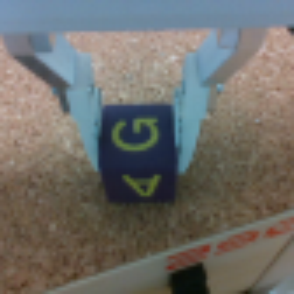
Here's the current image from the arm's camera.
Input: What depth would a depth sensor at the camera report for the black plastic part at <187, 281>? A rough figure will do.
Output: Approx. 21 centimeters.
